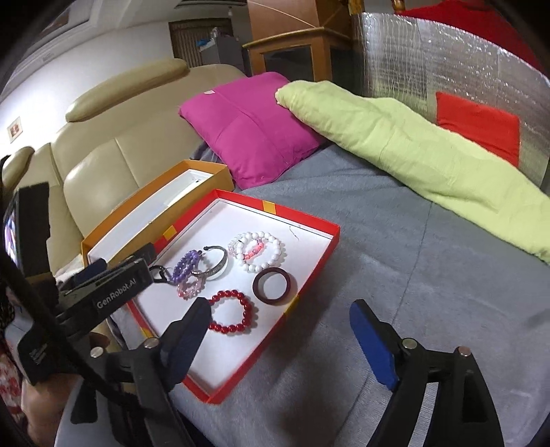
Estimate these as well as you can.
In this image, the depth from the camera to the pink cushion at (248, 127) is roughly 0.437 m.
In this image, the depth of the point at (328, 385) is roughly 0.172 m.
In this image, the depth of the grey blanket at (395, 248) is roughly 0.281 m.
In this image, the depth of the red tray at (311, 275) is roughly 0.236 m.
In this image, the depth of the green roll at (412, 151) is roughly 0.322 m.
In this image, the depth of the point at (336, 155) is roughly 0.468 m.
